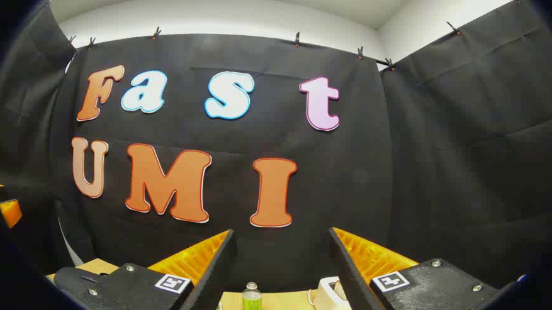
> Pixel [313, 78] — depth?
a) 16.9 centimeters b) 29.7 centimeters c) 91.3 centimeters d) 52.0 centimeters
c)
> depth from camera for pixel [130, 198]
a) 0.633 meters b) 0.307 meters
a)
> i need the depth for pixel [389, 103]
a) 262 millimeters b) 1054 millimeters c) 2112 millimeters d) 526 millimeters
b)
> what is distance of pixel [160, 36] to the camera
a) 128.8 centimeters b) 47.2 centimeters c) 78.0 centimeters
c)
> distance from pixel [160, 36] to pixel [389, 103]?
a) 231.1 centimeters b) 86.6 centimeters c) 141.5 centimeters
c)
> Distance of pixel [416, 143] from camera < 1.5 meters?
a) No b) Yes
b)
